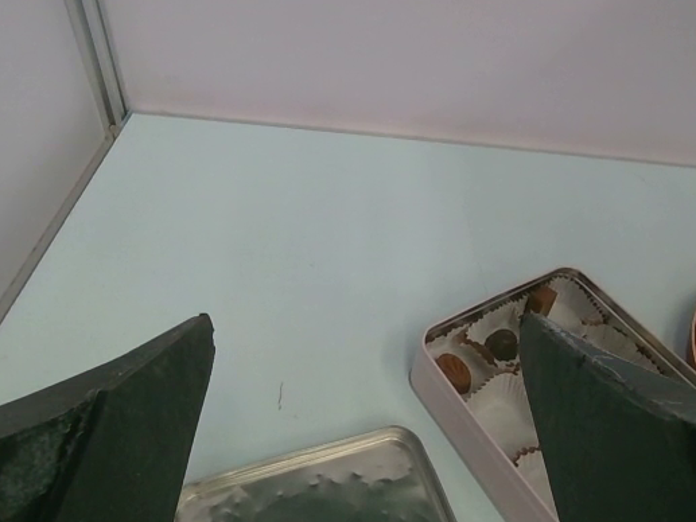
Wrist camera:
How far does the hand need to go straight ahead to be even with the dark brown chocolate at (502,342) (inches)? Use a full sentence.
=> Depth-wise, along the approach, the dark brown chocolate at (502,342) lies in front of the fingers by 6.1 inches.
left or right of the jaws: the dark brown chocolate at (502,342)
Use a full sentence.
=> To reach the dark brown chocolate at (502,342), the hand has to go right.
